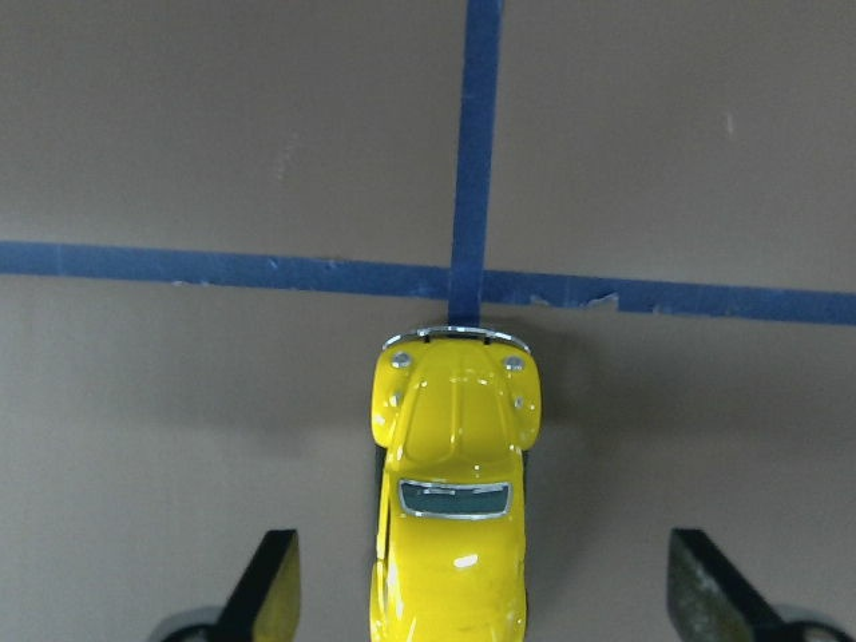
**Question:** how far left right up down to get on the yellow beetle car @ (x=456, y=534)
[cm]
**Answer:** left 0.6 cm / up 0.3 cm

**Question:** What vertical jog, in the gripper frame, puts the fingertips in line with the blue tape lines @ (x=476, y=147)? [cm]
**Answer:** up 10.5 cm

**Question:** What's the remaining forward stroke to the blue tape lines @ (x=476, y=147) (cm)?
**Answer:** 3.2 cm

